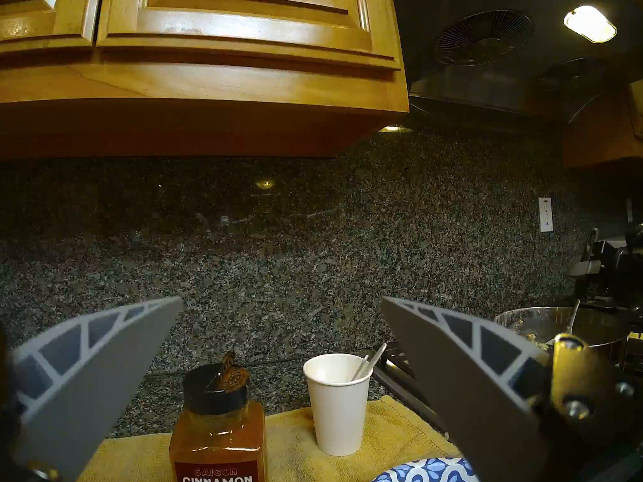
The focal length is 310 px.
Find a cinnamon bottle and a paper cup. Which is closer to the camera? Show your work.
Cinnamon bottle: at (217, 451), depth ≈ 21.2 cm
Paper cup: at (337, 397), depth ≈ 34.1 cm
Comparison: 21.2 < 34.1
Closer: cinnamon bottle
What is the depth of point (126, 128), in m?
0.458
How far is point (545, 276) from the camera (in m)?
0.882
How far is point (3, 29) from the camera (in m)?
0.297
